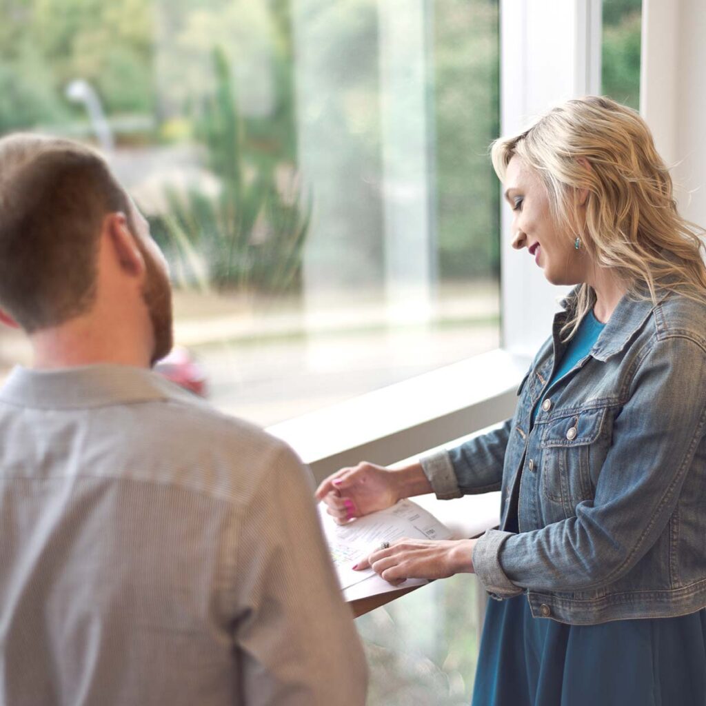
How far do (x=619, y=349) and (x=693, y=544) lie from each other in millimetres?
347

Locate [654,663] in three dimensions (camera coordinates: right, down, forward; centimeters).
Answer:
(52, 53, 149)

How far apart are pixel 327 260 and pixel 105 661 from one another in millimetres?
1585

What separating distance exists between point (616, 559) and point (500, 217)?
1480 millimetres

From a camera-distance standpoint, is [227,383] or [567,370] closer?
[567,370]

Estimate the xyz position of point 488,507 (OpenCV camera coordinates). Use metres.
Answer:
(0.30, 0.34, 1.90)

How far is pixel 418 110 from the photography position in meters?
2.48

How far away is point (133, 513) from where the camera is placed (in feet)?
2.54

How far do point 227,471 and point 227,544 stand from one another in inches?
2.6

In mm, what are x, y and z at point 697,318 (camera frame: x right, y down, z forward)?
(542, -54, 1367)

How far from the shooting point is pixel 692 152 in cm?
255

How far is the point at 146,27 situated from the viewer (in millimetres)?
1774

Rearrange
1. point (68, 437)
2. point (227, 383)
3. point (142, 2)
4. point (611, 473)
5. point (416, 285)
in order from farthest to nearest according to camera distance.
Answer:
point (416, 285) > point (227, 383) > point (142, 2) > point (611, 473) > point (68, 437)

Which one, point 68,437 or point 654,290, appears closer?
point 68,437

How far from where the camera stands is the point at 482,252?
270 cm

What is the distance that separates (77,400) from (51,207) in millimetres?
179

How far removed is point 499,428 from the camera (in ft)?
5.98

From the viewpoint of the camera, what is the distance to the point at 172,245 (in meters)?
1.93

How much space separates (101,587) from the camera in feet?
2.55

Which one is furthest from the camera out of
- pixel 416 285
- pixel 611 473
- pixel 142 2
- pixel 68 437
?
pixel 416 285

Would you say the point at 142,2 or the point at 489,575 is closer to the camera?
the point at 489,575

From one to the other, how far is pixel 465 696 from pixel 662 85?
186 centimetres

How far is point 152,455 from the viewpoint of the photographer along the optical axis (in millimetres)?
785
